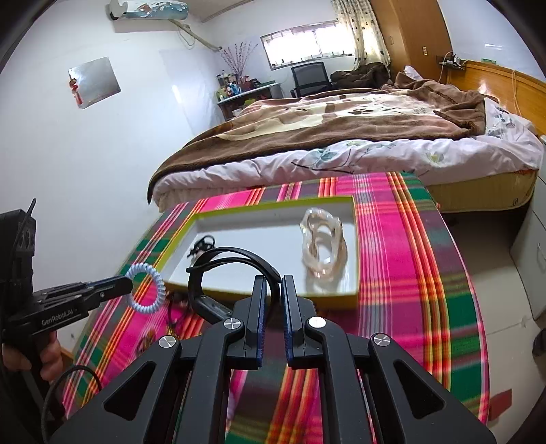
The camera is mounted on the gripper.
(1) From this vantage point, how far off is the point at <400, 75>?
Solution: I'd estimate 1.2 meters.
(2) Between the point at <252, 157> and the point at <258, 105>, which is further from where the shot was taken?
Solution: The point at <258, 105> lies farther out.
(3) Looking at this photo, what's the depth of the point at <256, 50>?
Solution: It's about 2.0 meters away.
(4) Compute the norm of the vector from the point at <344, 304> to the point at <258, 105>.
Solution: Straight line: 1.9 meters.
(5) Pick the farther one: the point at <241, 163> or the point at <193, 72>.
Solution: It's the point at <193, 72>.
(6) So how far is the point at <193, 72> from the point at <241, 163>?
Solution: About 2.1 meters.
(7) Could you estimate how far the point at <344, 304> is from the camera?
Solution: 0.2 meters.
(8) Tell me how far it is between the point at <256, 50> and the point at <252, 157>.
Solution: 2.5 meters
